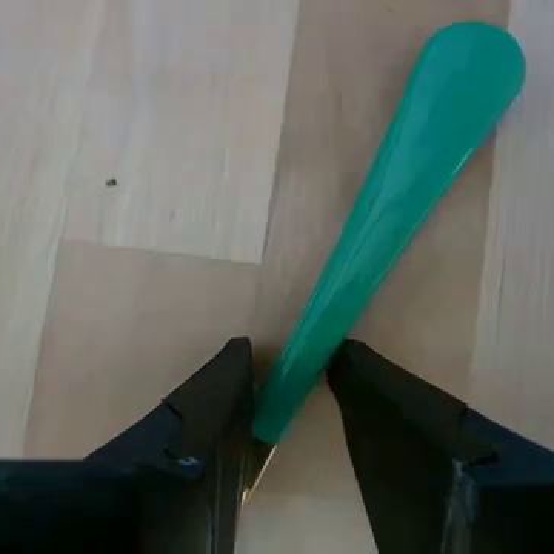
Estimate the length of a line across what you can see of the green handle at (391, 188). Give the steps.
Physical span ~ 8.6 cm
Edges: (275, 363), (499, 28)
Apparent span = sqrt((499 - 275)**2 + (363 - 28)**2) = 403 px
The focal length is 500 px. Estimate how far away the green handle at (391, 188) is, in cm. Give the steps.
Distance from the camera = focal length * physical span / apparent span = 500 * 8.6 / 403 = 10.7 cm
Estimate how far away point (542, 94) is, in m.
0.108
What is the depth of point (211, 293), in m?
0.113
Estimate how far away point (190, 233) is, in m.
0.113
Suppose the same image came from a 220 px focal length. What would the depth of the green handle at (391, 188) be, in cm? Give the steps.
Distance from the camera = focal length * physical span / apparent span = 220 * 8.6 / 403 = 4.7 cm
